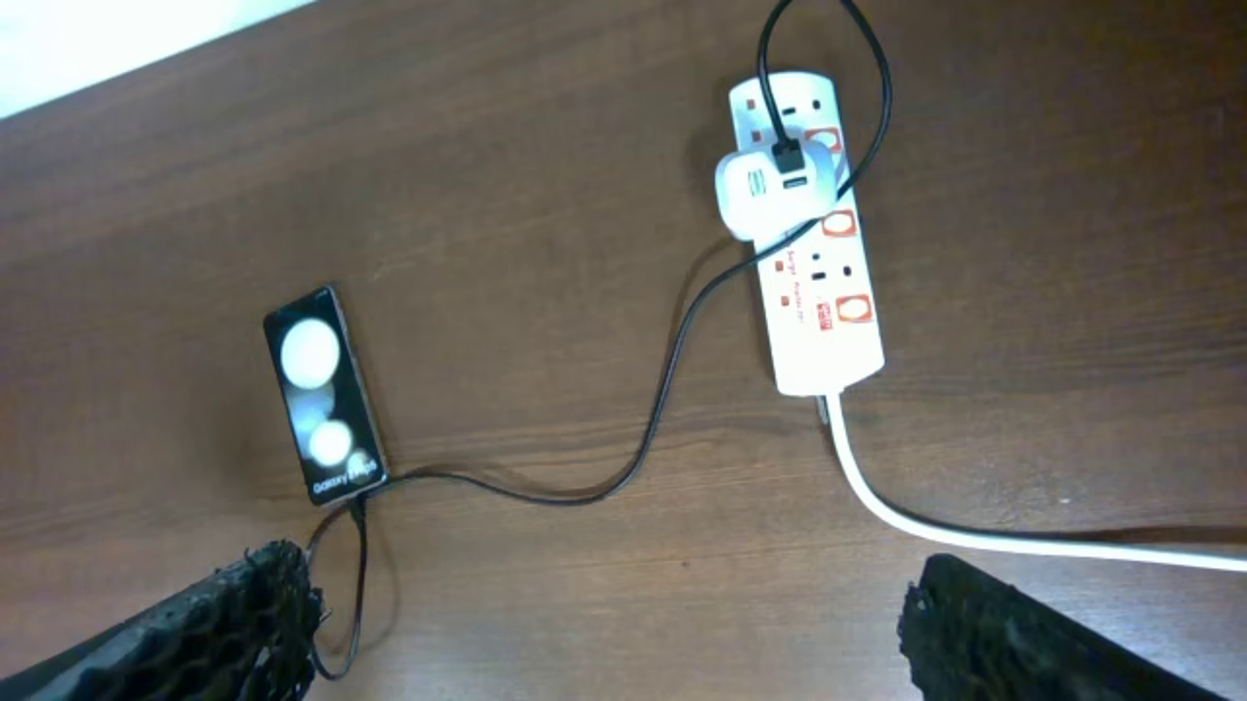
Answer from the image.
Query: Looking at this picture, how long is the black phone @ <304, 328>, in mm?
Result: 164 mm
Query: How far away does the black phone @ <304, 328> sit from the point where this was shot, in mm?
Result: 506 mm
